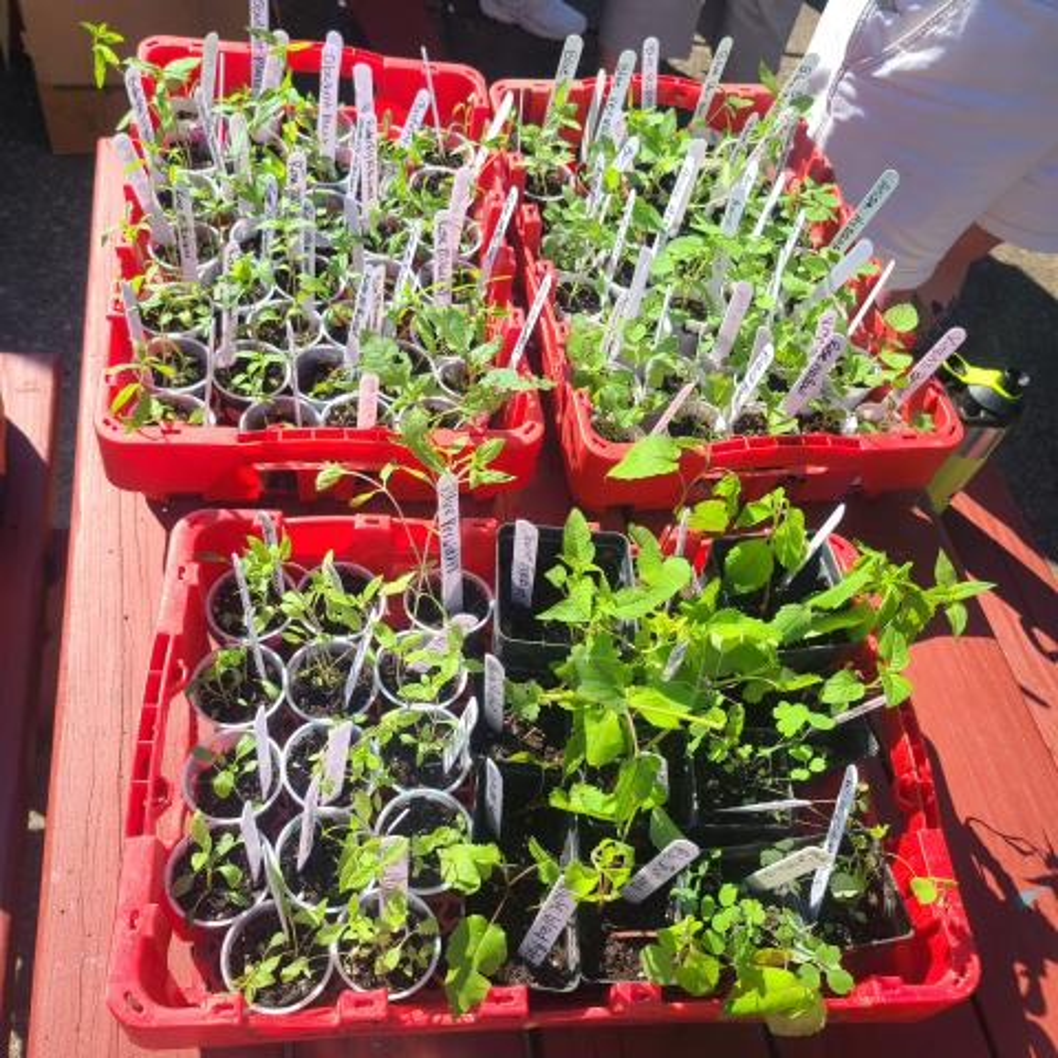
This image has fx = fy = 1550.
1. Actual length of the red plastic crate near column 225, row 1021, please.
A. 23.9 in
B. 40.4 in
A. 23.9 in
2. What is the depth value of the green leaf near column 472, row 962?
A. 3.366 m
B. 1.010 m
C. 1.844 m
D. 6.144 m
B. 1.010 m
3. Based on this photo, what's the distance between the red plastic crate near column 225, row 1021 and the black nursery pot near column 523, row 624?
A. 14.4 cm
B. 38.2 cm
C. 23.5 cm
B. 38.2 cm
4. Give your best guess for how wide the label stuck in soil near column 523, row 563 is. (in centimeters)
1.7 cm.
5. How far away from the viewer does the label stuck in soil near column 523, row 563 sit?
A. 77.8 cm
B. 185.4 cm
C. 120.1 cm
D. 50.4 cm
C. 120.1 cm
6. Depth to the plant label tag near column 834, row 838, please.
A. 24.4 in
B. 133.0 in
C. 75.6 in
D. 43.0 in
D. 43.0 in
